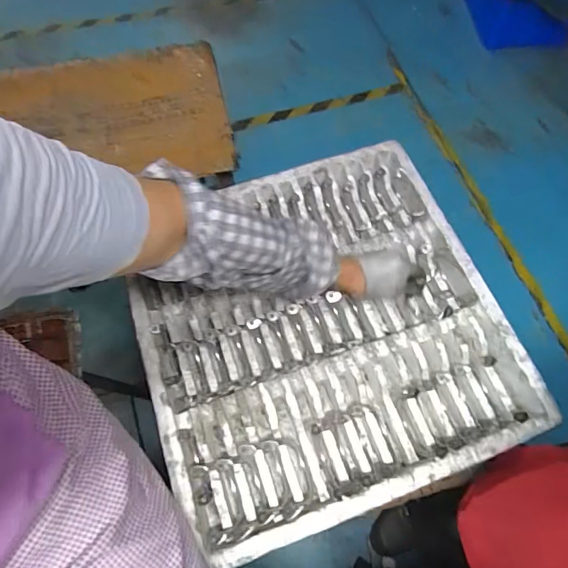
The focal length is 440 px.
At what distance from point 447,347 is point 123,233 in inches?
22.29

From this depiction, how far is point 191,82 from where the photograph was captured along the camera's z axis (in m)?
0.994

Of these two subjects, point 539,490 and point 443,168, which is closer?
point 539,490

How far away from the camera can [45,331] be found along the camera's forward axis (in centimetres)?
62.0

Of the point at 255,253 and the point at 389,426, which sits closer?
the point at 255,253

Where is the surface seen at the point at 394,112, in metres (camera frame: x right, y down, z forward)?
(0.413, -0.644, 1.622)

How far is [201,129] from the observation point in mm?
961

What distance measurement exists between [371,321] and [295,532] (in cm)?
32.2

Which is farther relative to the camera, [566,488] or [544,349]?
[544,349]

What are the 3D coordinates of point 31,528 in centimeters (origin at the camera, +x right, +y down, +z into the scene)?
(-24.1, 23.3, 44.2)

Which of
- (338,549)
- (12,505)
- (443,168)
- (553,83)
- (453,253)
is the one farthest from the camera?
(553,83)

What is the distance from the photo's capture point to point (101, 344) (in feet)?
4.347

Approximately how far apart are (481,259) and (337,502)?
3.508 ft

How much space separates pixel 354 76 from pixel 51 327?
1.732 m

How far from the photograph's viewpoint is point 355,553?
1.087 meters

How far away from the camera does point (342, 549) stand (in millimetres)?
1090

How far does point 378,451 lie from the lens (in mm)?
654

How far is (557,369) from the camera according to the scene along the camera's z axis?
4.191ft

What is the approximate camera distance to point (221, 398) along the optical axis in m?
0.660

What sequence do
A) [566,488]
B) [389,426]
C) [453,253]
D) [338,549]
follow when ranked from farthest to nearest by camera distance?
1. [338,549]
2. [453,253]
3. [389,426]
4. [566,488]

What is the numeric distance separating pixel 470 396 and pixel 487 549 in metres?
0.200

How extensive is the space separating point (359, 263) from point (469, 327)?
0.811 feet

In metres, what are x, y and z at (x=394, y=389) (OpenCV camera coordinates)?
(0.175, 0.165, 0.715)
